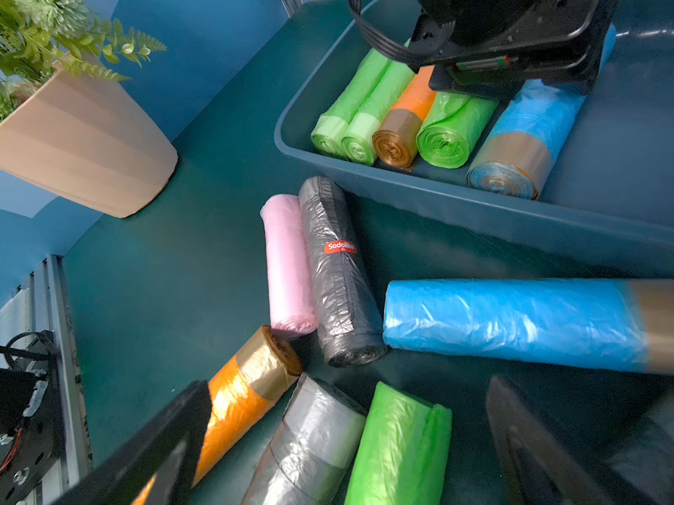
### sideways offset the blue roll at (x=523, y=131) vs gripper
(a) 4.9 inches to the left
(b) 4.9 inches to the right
b

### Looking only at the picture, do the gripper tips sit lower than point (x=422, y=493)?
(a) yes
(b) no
b

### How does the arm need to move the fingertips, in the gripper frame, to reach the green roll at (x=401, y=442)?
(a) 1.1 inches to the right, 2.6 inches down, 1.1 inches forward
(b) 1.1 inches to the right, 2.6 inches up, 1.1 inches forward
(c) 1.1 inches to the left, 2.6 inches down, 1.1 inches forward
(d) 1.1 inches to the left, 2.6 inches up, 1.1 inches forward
a

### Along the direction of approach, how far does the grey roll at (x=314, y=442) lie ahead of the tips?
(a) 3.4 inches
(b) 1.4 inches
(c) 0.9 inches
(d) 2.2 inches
b

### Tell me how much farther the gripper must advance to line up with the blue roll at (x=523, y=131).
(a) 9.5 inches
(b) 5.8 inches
b

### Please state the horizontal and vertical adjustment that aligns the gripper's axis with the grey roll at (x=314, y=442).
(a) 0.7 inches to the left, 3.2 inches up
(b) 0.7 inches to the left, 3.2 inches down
b

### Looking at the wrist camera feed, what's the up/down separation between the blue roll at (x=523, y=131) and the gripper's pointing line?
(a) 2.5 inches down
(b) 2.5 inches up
b

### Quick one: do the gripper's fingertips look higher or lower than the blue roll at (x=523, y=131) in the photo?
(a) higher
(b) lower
b

